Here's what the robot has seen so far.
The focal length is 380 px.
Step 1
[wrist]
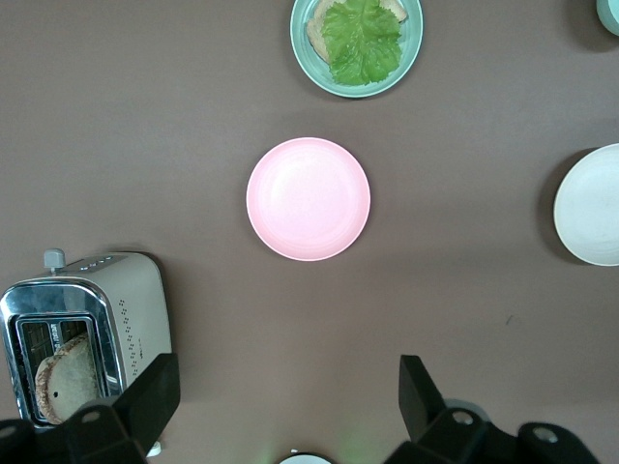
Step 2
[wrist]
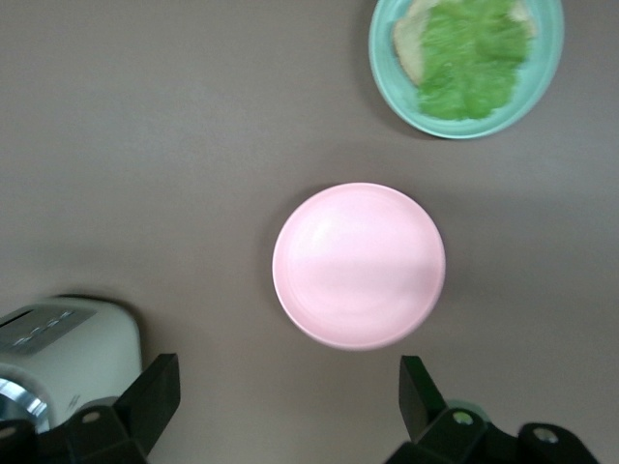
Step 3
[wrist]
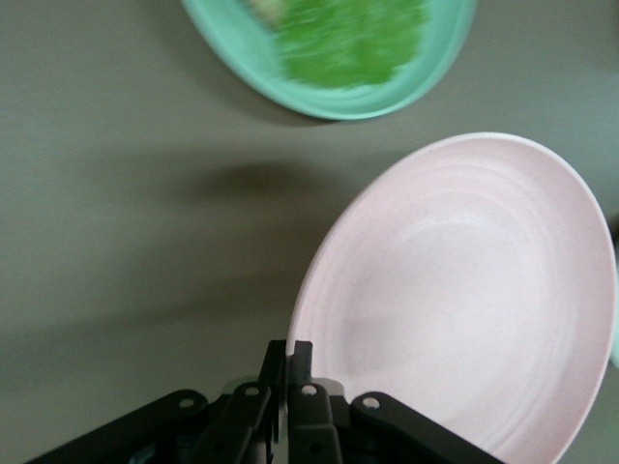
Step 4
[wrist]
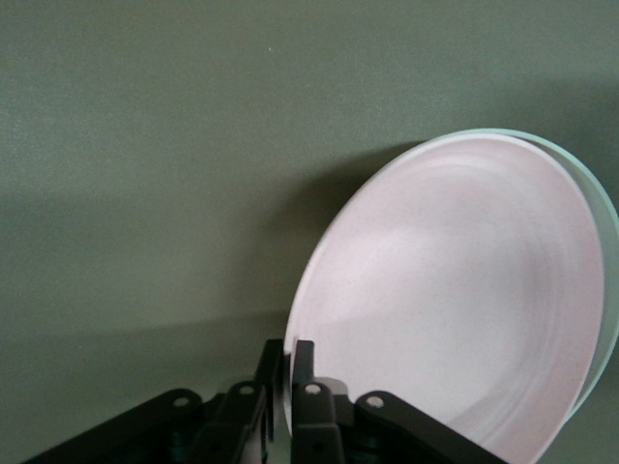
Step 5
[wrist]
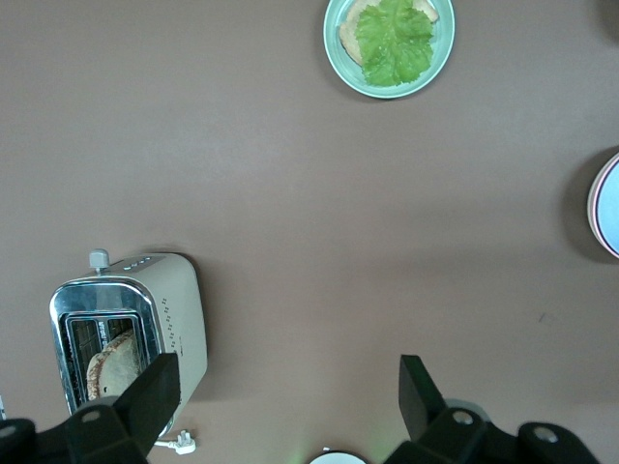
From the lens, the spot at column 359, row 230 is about 64 cm away.
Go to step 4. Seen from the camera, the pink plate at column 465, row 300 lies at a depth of 20 cm.
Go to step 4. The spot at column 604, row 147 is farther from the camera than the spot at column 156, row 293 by 4 cm.
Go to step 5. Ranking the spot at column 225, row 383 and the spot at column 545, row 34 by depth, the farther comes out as the spot at column 225, row 383.
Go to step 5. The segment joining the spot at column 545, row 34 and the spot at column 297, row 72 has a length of 39 cm.
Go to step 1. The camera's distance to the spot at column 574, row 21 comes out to 57 cm.
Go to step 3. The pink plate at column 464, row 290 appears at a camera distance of 19 cm.
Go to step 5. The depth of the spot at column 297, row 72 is 61 cm.
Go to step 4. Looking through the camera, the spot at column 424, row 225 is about 18 cm away.
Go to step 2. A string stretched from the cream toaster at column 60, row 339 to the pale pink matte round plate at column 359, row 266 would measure 32 cm.
